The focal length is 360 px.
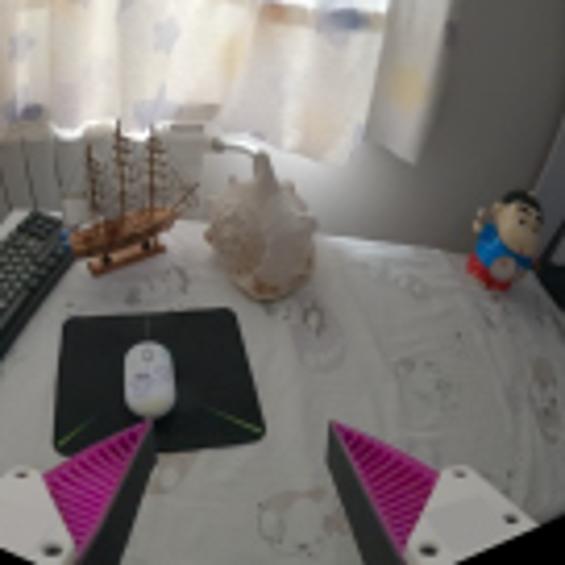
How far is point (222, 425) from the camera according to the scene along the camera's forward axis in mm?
393

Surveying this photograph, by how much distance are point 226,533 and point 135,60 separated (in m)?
0.758

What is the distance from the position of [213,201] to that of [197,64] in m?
0.355

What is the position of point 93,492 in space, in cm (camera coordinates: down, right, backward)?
(6.4, -5.6, -8.5)

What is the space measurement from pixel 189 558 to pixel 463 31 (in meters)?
1.066

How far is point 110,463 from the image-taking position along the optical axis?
0.105m

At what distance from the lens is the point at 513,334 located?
62.1 centimetres

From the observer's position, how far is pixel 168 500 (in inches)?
12.39

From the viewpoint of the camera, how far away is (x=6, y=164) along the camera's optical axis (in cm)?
64.1

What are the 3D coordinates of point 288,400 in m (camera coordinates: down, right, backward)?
(0.147, 0.010, -0.438)

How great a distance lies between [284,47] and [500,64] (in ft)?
1.871

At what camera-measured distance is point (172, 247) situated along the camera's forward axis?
0.597 meters

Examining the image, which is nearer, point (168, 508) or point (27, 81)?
point (168, 508)

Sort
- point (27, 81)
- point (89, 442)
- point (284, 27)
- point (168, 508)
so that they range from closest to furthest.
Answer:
point (168, 508)
point (89, 442)
point (284, 27)
point (27, 81)

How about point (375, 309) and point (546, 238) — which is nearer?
point (375, 309)

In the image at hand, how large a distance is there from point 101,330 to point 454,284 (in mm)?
650

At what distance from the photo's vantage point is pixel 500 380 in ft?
1.742

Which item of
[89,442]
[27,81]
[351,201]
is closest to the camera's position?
[89,442]

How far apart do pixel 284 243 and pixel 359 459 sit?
421mm

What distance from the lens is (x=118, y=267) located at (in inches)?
20.94

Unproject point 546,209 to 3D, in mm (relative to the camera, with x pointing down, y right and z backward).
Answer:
(-238, 874, -931)

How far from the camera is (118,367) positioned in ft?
1.347

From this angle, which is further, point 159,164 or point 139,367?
point 159,164
